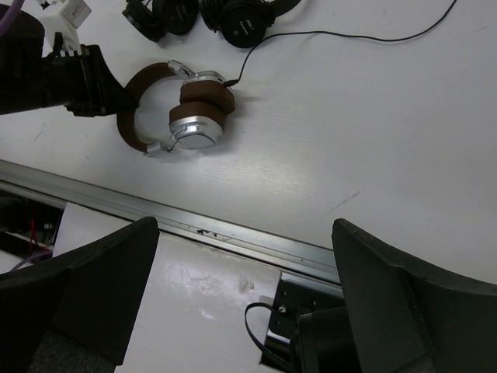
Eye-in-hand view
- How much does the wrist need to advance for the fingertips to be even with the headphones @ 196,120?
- 9.9 in.
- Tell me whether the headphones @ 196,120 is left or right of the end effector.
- Left.
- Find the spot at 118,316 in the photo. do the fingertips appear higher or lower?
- Higher.
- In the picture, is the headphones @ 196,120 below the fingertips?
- No.
